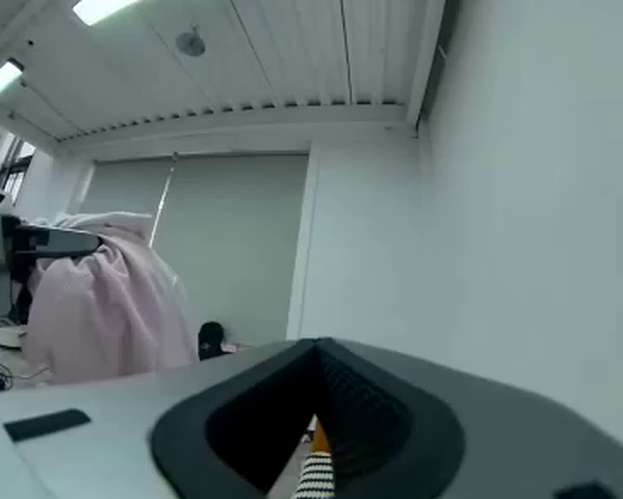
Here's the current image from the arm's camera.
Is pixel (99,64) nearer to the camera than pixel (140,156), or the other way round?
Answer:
pixel (99,64)
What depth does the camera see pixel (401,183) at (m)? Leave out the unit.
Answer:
1.93
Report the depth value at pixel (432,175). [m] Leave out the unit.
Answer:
1.80
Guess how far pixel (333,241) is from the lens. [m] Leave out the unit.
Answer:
1.91
